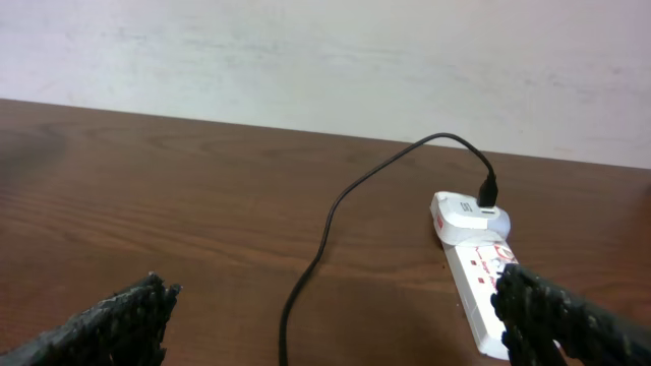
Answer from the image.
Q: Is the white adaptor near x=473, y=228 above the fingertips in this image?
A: yes
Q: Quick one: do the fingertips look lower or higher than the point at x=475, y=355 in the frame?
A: higher
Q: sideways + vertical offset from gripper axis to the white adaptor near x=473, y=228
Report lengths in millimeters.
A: 146 right, 104 down
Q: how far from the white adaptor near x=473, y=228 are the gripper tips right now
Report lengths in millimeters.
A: 271
